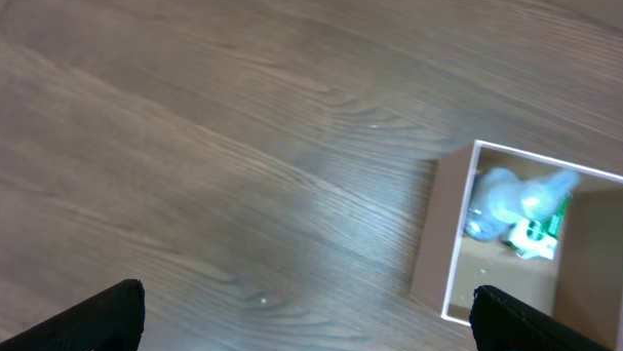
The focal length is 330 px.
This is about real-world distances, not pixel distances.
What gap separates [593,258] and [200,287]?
1.533 ft

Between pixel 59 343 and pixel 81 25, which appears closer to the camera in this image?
pixel 59 343

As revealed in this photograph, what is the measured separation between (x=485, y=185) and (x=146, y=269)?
41.1cm

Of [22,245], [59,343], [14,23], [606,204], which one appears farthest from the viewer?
[14,23]

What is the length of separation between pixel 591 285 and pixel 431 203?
18.8cm

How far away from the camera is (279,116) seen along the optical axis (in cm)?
45.7

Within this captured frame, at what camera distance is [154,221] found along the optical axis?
0.432m

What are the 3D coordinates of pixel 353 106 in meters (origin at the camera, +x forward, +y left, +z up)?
(0.461, -0.058, 0.095)

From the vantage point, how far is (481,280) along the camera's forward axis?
1.406ft

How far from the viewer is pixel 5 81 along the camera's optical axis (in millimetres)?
457

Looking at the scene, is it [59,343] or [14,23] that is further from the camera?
[14,23]

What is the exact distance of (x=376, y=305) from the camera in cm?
42.2

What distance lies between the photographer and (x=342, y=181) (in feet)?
1.459

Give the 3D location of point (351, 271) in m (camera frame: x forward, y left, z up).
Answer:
(0.427, -0.051, -0.123)

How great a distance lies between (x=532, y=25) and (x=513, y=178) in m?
0.303

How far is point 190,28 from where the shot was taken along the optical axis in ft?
1.555

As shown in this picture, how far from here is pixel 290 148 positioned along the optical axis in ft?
1.477

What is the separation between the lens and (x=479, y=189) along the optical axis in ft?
1.095

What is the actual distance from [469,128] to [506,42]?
5.70 inches

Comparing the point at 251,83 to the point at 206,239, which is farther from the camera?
the point at 251,83

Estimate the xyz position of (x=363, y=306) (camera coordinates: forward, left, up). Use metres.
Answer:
(0.421, -0.066, -0.166)

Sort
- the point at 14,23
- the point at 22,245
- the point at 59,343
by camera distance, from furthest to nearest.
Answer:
the point at 14,23
the point at 22,245
the point at 59,343

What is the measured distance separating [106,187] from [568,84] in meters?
0.655
